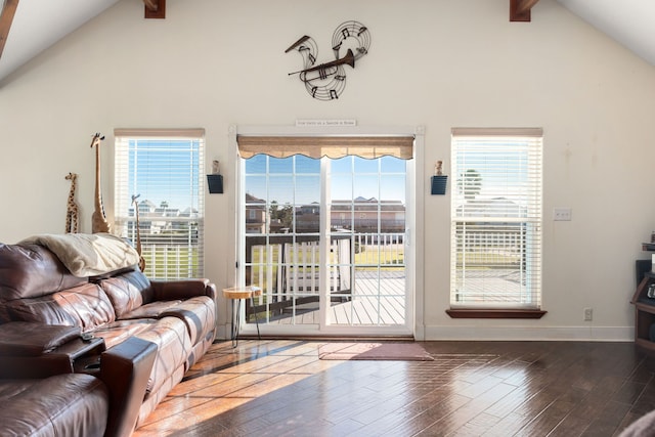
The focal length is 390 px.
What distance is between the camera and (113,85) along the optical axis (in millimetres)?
3957

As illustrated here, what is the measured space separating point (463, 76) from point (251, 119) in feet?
7.23

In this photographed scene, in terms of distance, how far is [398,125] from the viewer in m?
3.96

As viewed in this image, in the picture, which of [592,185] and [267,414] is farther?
[592,185]

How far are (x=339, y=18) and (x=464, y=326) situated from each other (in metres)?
3.38

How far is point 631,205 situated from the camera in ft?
13.0

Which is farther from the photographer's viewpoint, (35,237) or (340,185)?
(340,185)

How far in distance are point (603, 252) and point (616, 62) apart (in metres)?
1.93

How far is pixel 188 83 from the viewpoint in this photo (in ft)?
13.0

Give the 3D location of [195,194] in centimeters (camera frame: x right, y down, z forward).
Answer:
(-136, -24, 402)

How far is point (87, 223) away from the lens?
3945 millimetres

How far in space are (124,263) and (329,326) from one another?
2040mm

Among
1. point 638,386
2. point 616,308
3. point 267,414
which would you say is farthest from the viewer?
point 616,308

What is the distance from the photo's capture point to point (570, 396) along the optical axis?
268cm

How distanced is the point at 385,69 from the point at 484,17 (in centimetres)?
114

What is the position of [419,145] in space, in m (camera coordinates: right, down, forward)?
(0.93, -0.74, 3.95)

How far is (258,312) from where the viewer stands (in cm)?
413

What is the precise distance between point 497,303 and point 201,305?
291 cm

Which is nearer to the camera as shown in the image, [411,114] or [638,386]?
[638,386]

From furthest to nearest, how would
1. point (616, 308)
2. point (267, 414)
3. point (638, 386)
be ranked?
point (616, 308)
point (638, 386)
point (267, 414)

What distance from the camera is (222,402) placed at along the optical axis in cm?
254

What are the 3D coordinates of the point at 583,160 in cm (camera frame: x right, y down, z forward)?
(260, -59, 395)

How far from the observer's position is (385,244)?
4141 millimetres
